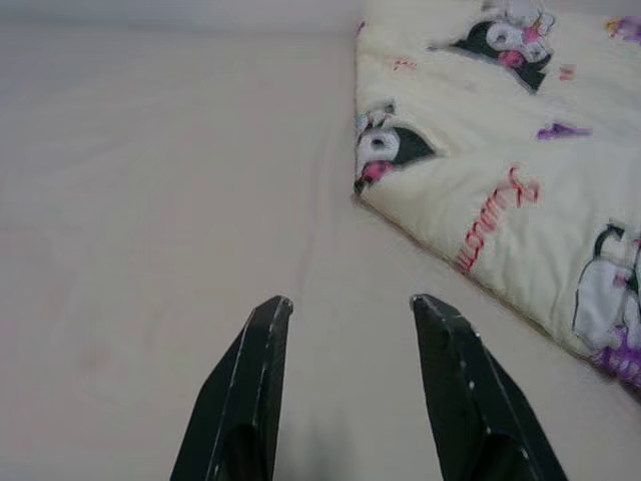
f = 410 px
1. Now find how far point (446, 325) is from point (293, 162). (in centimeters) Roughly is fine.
55
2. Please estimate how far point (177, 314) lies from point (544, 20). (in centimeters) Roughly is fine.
85
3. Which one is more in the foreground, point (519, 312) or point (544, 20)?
point (519, 312)
